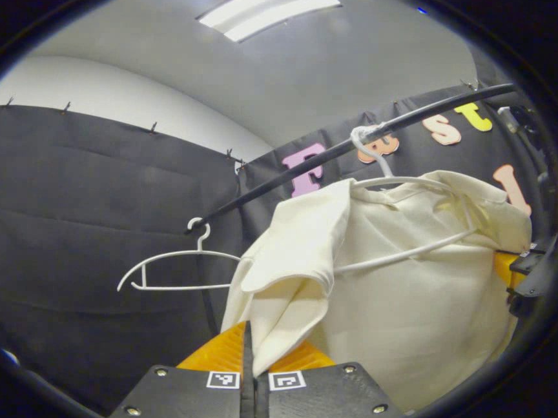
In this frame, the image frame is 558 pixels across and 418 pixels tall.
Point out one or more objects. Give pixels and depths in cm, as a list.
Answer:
- cream shirt (409,291): 16.9 cm

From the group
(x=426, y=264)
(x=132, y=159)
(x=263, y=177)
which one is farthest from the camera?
(x=263, y=177)

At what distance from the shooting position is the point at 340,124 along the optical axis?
1082mm

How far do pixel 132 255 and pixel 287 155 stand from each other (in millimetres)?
1051

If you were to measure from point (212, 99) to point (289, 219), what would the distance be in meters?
2.424

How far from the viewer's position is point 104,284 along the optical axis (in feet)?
1.705

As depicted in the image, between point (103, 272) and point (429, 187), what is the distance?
0.967 metres

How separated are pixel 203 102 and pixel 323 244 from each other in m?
2.525

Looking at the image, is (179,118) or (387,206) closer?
(387,206)

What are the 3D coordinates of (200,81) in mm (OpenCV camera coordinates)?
(-779, -1569, 1700)

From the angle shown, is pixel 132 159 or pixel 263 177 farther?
pixel 263 177

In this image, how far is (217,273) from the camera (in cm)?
91.7

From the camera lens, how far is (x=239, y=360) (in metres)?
0.082

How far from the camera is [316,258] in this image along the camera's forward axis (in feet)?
0.444

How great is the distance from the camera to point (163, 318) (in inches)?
24.80

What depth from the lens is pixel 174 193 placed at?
0.971 metres

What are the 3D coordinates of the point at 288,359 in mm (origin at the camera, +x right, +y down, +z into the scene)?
(9, 96, 88)

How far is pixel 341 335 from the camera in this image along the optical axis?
0.518 ft
